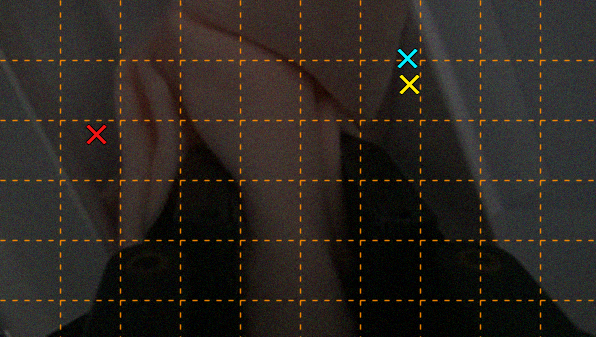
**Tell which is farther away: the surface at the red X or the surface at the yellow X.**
the surface at the red X

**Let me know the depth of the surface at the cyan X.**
81 mm

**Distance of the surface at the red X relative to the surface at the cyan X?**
72 mm

